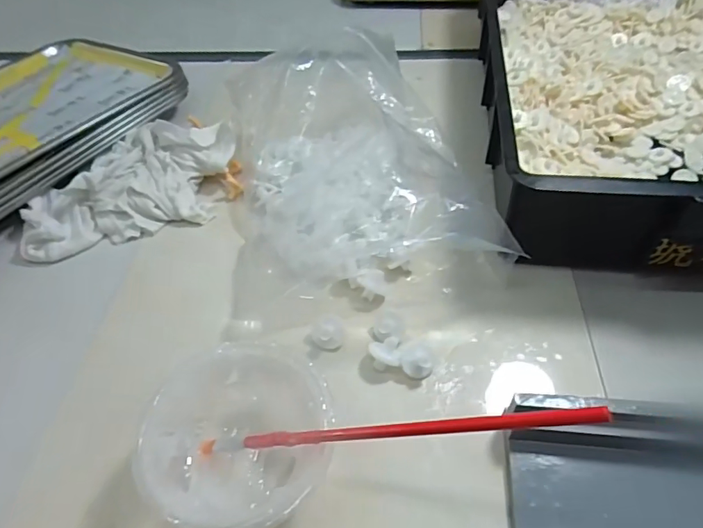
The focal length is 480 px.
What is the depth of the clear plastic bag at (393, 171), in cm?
44.7
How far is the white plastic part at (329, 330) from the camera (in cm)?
38.3
